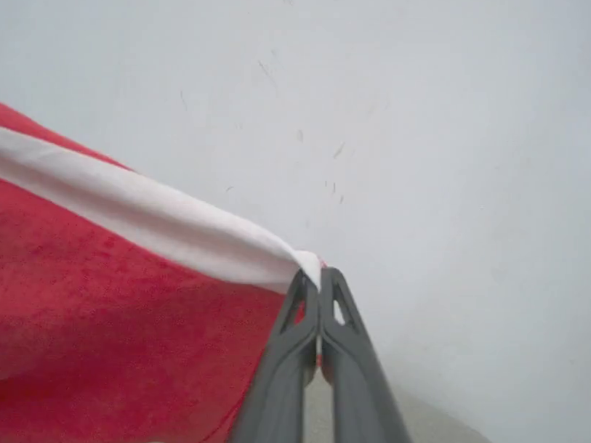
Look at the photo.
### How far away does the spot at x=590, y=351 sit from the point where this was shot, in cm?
44.7 cm

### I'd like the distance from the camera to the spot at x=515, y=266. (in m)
0.466 m

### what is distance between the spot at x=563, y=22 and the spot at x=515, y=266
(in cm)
29.7 cm

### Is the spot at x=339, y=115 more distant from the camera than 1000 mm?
no

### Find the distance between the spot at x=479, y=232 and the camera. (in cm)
47.6 cm

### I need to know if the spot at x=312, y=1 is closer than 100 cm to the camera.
yes

